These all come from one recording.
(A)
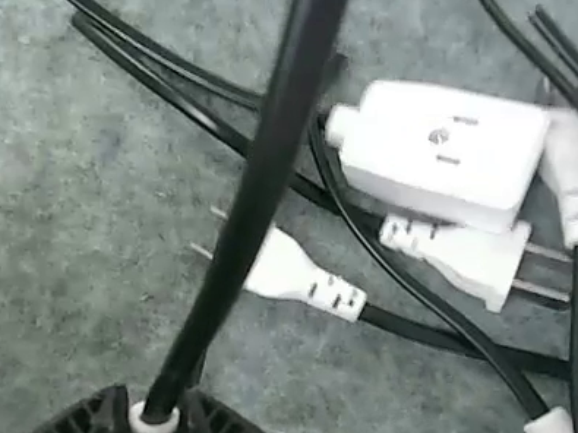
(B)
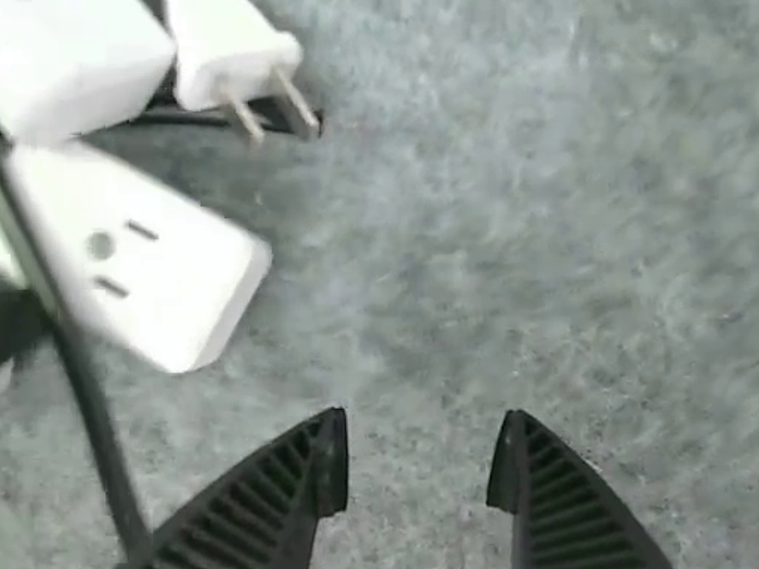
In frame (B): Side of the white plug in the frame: left.
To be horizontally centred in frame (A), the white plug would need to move left.
